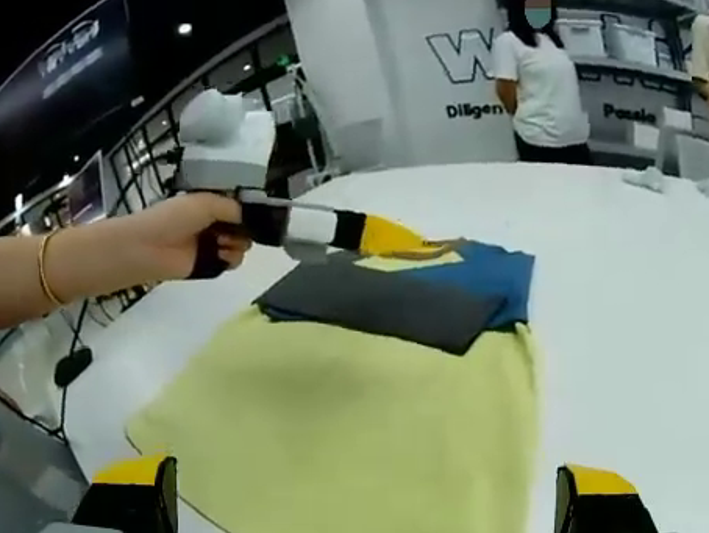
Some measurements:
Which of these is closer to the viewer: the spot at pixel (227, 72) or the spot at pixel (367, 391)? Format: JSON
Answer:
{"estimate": "spot at pixel (367, 391)"}
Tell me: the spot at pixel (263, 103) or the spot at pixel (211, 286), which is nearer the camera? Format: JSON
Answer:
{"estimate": "spot at pixel (211, 286)"}
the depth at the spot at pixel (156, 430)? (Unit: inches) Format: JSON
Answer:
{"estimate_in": 10.0}
